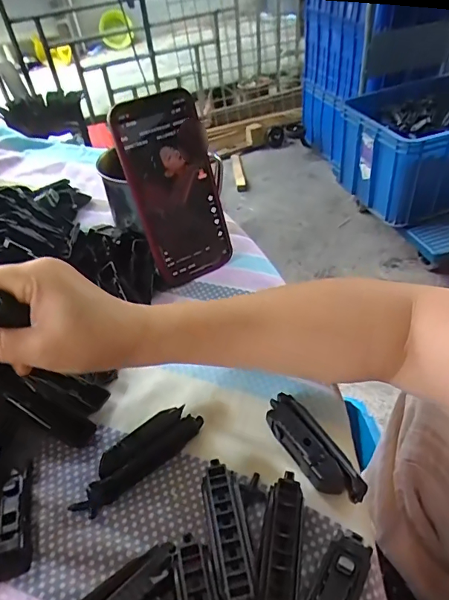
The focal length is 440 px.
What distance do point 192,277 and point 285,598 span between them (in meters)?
0.27

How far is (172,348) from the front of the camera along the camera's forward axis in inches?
11.24

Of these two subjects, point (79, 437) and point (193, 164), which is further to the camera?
point (193, 164)

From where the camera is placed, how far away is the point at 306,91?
2.50 m

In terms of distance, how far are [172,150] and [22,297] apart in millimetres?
197

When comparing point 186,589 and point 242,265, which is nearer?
point 186,589

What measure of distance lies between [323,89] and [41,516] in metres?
2.53

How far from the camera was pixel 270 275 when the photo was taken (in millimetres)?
421

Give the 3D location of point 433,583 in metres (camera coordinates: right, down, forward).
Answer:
(0.249, 0.338, 0.530)

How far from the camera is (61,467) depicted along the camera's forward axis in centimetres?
29.6

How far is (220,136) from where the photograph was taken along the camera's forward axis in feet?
8.20

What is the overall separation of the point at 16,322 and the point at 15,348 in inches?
0.64

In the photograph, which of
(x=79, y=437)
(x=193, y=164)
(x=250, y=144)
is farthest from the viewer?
(x=250, y=144)

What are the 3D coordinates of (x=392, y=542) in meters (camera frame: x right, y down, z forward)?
(0.207, 0.299, 0.550)

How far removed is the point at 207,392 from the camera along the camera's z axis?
0.33 m

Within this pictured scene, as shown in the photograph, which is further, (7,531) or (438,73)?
(438,73)

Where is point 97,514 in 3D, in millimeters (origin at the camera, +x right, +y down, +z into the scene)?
(-77, 130, 269)

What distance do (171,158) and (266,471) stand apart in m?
0.27

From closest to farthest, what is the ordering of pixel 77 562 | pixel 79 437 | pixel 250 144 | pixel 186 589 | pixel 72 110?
pixel 186 589 < pixel 77 562 < pixel 79 437 < pixel 72 110 < pixel 250 144

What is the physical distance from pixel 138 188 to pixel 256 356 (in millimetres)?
183

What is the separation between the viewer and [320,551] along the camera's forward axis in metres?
0.25

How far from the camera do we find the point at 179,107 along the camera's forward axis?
14.98 inches

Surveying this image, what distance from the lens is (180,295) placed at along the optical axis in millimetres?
412
